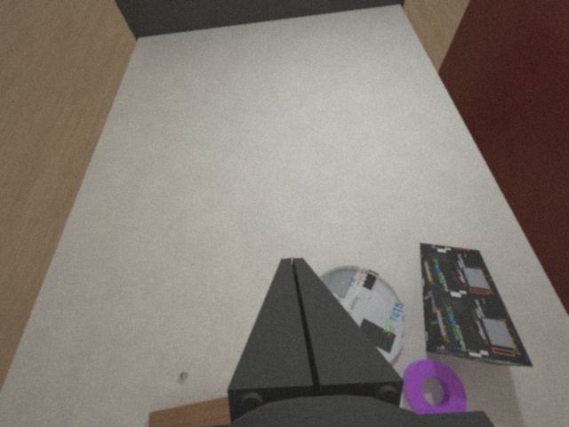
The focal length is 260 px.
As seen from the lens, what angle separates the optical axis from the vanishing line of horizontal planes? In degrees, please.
61 deg
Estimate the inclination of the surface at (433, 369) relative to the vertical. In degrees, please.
90 deg
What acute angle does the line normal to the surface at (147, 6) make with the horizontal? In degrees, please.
0 deg
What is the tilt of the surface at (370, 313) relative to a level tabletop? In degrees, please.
0 deg
